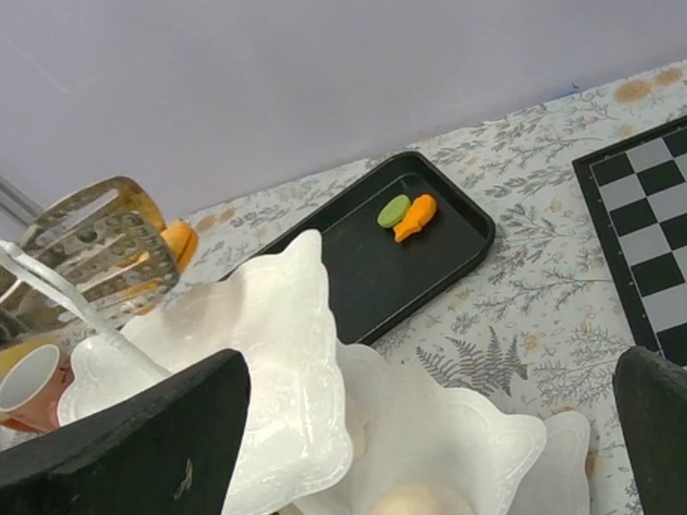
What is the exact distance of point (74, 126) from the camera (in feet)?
3.080

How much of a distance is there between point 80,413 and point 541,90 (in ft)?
2.047

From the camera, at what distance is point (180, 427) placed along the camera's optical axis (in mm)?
112

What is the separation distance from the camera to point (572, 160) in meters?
0.658

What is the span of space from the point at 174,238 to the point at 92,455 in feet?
0.763

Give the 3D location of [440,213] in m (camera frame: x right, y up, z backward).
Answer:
(0.110, 0.049, -0.714)

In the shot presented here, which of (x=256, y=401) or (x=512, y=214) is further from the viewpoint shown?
(x=512, y=214)

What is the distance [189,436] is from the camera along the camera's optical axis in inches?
4.57

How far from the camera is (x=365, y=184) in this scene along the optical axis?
80.0 centimetres

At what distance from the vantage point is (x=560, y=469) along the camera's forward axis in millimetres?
429

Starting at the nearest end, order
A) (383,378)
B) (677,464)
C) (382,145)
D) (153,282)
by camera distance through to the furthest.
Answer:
(677,464), (153,282), (383,378), (382,145)

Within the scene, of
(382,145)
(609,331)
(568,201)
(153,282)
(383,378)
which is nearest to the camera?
(153,282)

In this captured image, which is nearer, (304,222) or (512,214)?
(512,214)

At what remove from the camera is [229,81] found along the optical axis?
32.86 inches

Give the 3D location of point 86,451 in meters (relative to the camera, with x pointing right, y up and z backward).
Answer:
(-0.034, -0.026, -0.090)

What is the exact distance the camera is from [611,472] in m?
0.425

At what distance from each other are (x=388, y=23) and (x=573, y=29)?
0.675ft

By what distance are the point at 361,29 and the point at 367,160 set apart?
18.0 cm

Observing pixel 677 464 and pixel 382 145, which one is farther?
pixel 382 145

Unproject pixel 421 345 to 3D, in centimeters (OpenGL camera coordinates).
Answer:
(7.4, -8.2, -60.1)

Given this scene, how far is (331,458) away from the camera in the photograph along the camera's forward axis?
23.4cm

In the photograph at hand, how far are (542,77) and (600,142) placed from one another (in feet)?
0.433

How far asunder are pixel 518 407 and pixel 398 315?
0.523 feet
